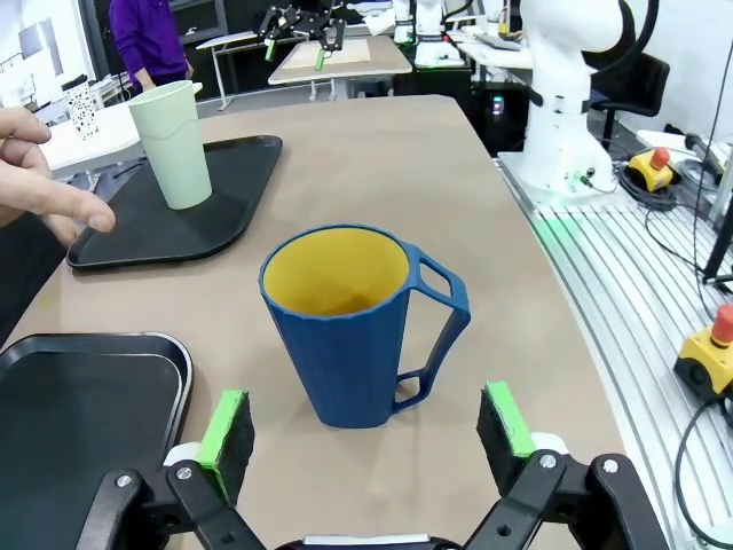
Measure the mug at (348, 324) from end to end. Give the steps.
Physical span: about 9.9 cm
Edge pixels: (289, 353), (455, 275)
Span in pixels = sqrt((455 - 289)^2 + (353 - 275)^2) = 183 px
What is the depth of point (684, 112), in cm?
220.6
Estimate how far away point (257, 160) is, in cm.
60.7
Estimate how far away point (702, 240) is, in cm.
62.3
